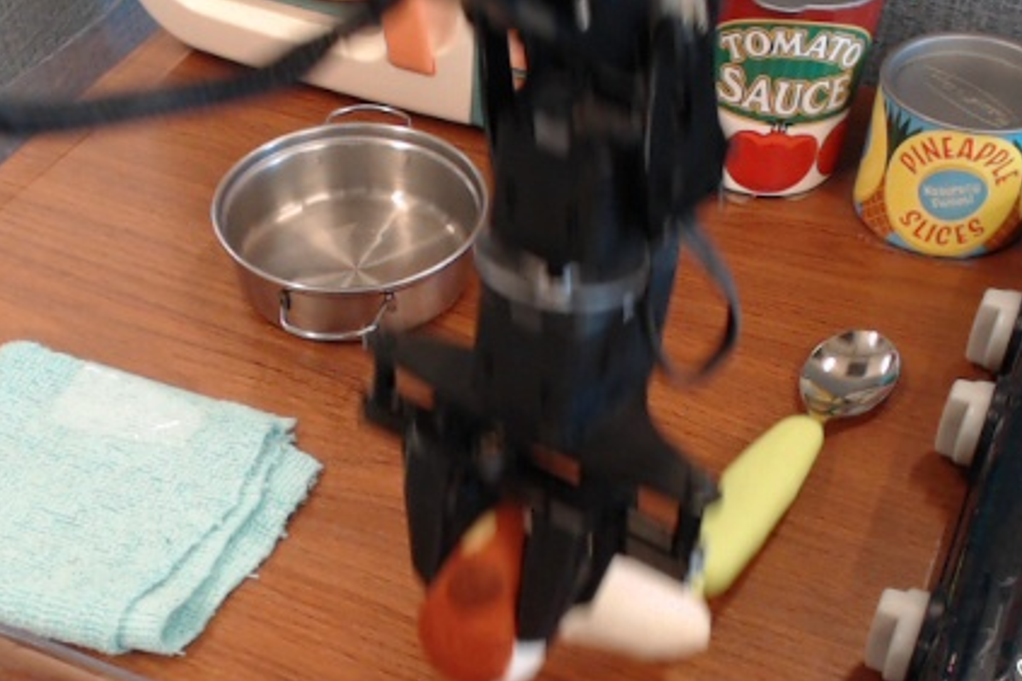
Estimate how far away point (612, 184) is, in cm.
30.7
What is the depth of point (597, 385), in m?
0.35
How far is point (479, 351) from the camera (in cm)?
34.8
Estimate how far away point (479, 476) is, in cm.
37.8
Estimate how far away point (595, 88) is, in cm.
32.0
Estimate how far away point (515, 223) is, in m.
0.32
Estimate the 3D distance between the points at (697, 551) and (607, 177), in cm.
9.8
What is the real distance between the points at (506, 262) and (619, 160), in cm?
3.6
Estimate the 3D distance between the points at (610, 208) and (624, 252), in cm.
1.9
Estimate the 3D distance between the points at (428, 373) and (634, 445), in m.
0.06
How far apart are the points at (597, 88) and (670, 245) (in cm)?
4.6
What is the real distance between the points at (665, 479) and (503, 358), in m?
0.05
